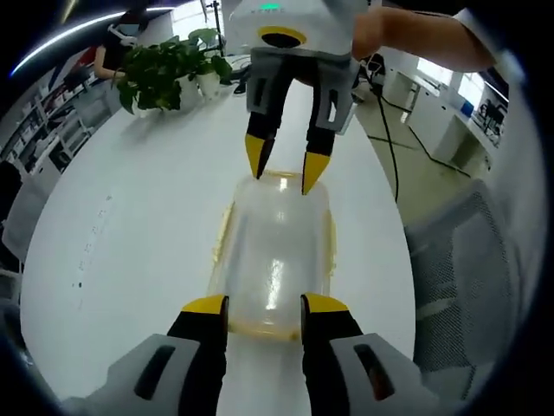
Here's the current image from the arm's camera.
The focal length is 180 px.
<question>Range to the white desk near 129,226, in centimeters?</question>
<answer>25.8 cm</answer>
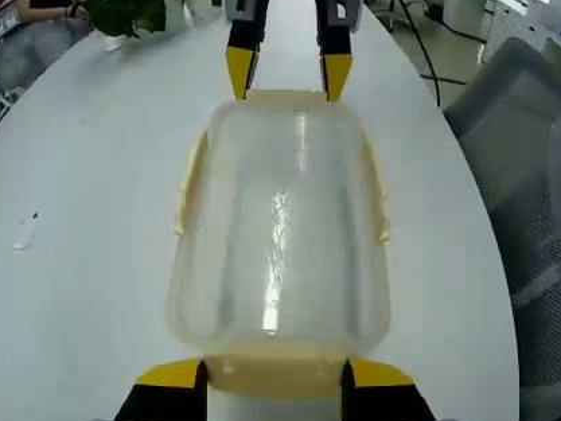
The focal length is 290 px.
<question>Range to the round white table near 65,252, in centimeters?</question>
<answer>26.8 cm</answer>
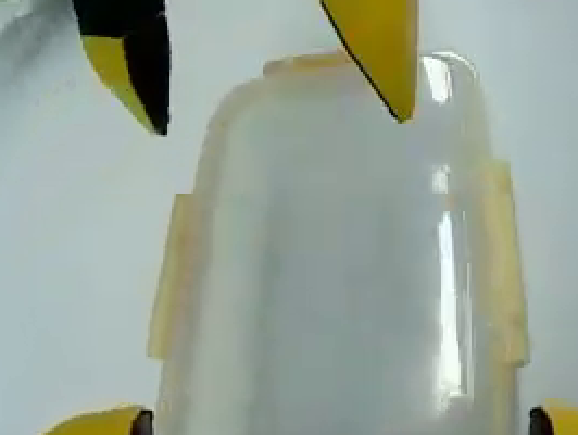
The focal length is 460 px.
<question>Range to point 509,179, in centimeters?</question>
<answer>19.8 cm</answer>
